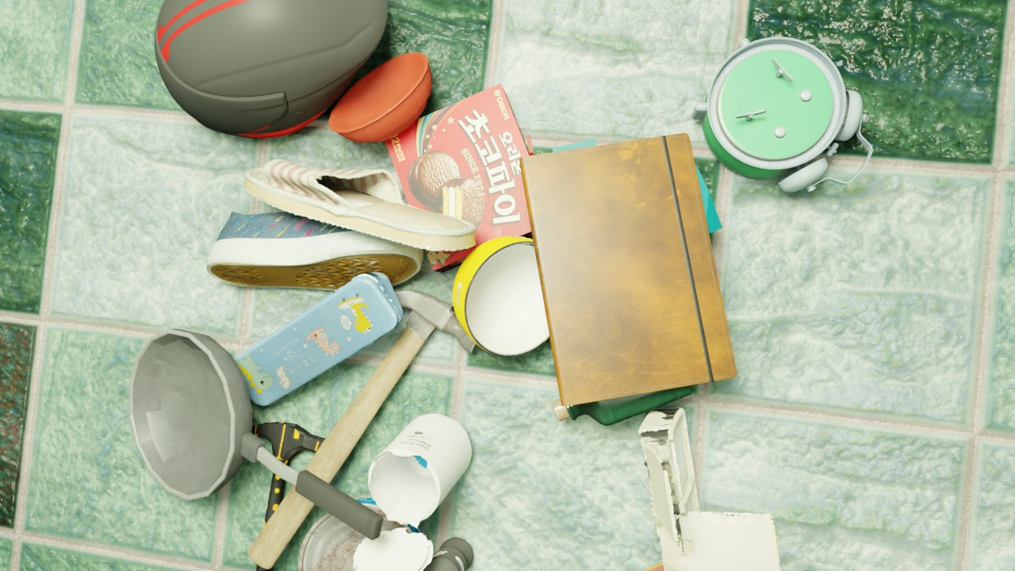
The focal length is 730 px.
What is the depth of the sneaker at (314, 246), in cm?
76.6
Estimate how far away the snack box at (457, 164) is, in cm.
75.4
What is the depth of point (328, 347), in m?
0.72
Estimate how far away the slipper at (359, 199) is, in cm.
71.0
